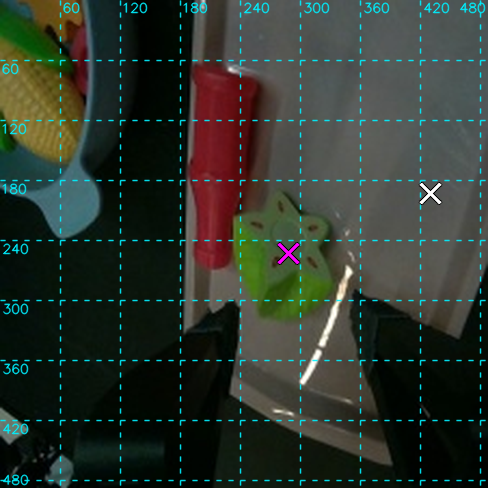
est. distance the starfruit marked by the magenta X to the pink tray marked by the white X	2.7 inches.
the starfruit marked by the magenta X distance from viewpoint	6.2 inches.
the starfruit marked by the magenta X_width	1.7 inches.
